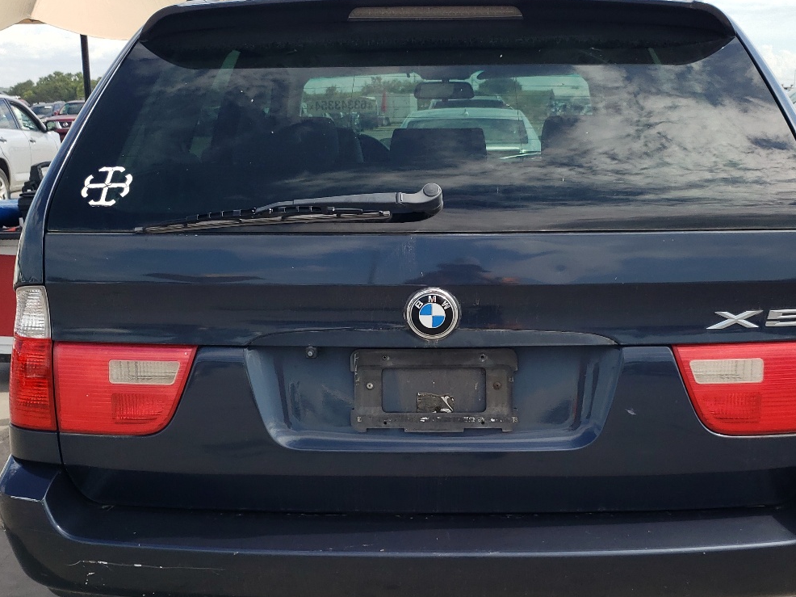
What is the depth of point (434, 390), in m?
1.750
